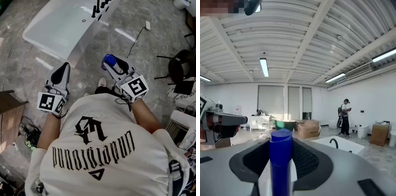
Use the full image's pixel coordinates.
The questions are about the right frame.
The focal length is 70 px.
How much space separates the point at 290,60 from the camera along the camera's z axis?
2.451m

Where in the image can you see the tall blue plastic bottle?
[281,170]

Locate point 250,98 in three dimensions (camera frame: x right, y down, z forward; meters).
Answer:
(-2.662, -0.044, 3.300)

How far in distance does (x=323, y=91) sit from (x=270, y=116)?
3960 millimetres

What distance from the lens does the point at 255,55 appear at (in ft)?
5.928

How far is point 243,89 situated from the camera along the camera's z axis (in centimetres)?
320.3

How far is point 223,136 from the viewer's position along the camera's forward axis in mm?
120

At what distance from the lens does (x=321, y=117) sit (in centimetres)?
474.9

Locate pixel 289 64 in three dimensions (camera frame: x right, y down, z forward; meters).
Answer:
(-0.287, -1.351, 2.666)

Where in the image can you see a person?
(345, 117)

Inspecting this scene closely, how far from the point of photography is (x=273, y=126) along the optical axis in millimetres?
3519

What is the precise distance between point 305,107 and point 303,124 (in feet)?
5.168

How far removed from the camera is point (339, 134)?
9.573ft

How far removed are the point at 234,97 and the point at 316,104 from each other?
5231 millimetres

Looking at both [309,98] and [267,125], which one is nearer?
[267,125]

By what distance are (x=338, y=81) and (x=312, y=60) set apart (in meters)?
2.606

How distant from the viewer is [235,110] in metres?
2.657

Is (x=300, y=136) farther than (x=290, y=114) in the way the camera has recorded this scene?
No

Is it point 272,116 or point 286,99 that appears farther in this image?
point 286,99
